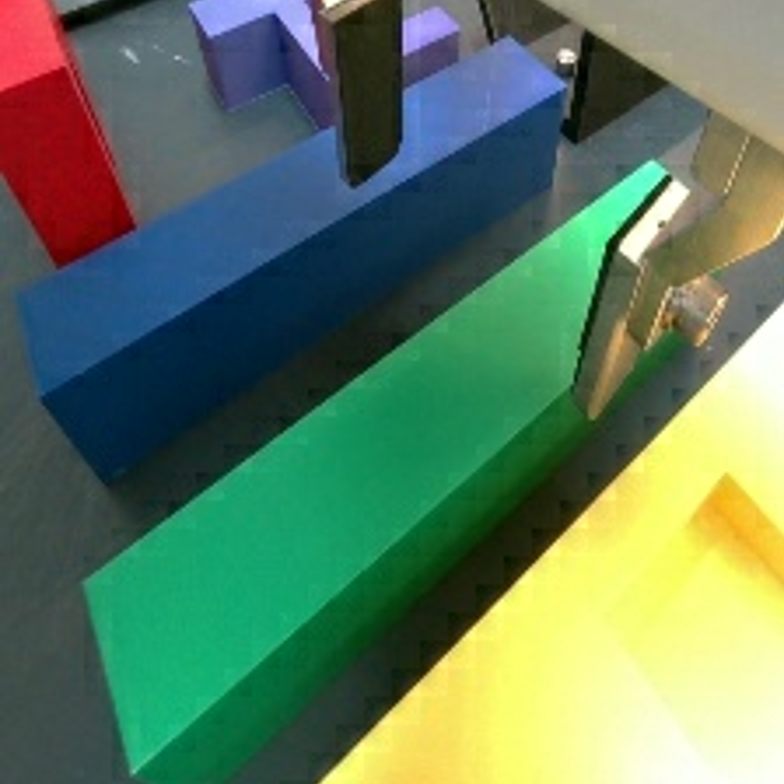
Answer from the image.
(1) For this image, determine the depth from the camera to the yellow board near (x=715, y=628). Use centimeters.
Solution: 11.2
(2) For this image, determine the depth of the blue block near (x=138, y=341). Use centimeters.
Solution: 15.9
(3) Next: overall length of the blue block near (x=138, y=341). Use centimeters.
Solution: 19.7
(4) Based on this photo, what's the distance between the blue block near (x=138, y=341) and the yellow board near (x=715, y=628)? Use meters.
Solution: 0.159
